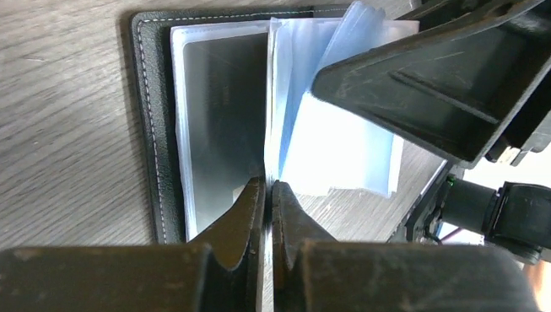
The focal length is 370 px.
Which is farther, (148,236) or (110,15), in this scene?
(148,236)

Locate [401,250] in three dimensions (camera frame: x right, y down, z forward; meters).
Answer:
(0.012, 0.009, 0.034)

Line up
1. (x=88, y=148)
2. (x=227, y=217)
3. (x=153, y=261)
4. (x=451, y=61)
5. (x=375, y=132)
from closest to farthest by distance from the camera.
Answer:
(x=153, y=261) < (x=227, y=217) < (x=88, y=148) < (x=451, y=61) < (x=375, y=132)

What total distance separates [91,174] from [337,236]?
0.706ft

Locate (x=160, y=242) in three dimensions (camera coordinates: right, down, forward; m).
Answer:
(-0.049, 0.037, 0.157)

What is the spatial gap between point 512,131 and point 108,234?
176 mm

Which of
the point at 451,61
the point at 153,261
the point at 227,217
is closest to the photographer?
the point at 153,261

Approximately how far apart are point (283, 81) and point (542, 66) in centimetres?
9.9

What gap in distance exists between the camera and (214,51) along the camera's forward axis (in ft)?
0.488

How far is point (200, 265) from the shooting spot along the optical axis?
0.035 metres

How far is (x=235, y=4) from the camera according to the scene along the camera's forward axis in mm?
152

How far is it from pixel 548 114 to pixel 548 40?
0.030m

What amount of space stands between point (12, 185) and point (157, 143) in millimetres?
49

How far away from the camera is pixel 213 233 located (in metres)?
0.088

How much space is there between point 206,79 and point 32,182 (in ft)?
0.236

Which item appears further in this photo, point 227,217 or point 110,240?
point 110,240

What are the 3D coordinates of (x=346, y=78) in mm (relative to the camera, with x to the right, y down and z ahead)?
(30, -34, 156)

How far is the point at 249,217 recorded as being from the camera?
9.9cm

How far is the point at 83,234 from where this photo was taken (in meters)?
0.130

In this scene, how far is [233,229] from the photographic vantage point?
90 mm

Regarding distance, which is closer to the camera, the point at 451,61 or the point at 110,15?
the point at 110,15

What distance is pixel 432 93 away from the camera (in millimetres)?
155

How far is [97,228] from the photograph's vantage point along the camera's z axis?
0.133 meters
